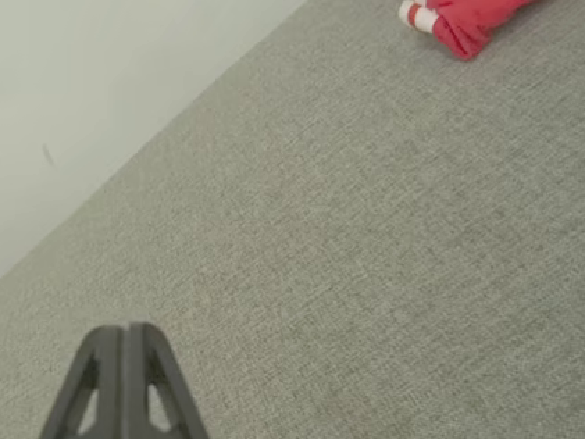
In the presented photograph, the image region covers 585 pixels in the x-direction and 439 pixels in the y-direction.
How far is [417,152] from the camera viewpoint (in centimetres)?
26.0

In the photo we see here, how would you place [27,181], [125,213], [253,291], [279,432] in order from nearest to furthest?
[279,432], [253,291], [125,213], [27,181]

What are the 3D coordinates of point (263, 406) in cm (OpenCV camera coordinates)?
(-0.9, 5.9, 21.5)

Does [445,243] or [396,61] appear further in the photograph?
[396,61]

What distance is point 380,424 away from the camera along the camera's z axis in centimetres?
18.9

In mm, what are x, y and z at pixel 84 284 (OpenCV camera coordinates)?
(-108, 32, 343)

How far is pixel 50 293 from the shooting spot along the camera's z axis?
1.174 feet

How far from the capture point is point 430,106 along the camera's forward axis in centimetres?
27.5

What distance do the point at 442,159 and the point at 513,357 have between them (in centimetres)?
8.6

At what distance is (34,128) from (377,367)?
474 mm

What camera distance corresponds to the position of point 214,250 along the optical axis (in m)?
0.289

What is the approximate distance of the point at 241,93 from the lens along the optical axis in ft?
1.294

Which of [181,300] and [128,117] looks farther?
[128,117]

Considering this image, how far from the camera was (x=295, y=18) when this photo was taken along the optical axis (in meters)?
0.436

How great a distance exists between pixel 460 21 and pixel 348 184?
0.069m

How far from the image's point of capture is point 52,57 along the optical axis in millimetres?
565

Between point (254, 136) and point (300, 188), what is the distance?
0.067 m

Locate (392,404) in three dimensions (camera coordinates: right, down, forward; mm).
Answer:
(27, 51, 192)

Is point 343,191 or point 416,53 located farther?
point 416,53

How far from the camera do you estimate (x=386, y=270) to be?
0.227m

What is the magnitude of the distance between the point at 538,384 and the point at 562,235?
4.6cm

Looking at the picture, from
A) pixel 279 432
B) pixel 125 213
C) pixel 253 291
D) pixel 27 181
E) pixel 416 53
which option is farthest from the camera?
pixel 27 181

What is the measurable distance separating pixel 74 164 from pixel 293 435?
46.8 centimetres
